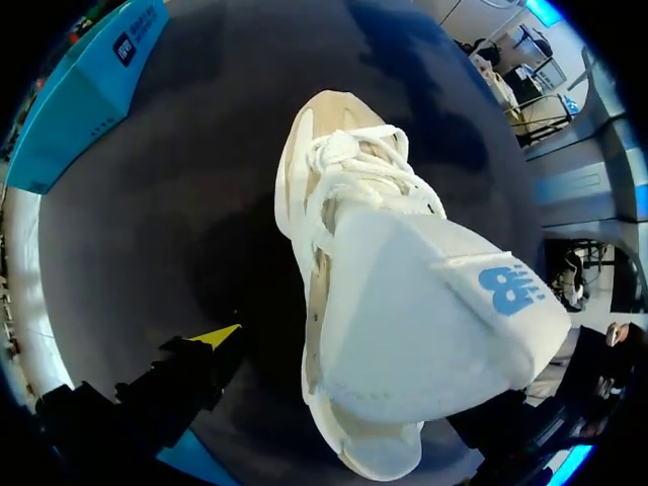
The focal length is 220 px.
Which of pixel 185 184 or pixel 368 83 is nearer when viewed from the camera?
pixel 185 184

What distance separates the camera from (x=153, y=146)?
0.162 metres

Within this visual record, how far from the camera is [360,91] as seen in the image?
0.197 metres

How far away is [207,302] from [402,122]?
27.7 centimetres

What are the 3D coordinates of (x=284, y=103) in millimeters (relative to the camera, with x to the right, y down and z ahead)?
(-40, -151, 185)

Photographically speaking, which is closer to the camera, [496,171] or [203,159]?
[203,159]

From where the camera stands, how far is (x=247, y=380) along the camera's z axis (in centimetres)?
17.1

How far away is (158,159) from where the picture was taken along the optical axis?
0.164 meters

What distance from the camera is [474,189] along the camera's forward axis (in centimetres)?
21.4

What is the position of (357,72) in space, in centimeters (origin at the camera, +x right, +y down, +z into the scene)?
(4.5, -22.0, 19.8)

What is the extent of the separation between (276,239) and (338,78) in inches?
7.96

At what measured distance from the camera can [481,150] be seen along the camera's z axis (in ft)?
0.723

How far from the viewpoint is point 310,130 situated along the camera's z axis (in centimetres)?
10.8

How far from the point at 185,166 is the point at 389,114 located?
224 mm

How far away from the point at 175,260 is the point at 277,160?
0.134m

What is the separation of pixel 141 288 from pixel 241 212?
137mm

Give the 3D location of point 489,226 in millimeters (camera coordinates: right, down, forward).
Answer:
(218, -28, 216)

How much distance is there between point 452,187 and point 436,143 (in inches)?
2.26

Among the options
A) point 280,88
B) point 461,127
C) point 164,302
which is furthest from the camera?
point 461,127

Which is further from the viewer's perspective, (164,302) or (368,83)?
(368,83)

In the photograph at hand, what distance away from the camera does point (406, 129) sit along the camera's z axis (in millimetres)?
202

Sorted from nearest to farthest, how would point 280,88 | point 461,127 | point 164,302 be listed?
point 164,302 → point 280,88 → point 461,127

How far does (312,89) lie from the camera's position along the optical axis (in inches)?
7.45
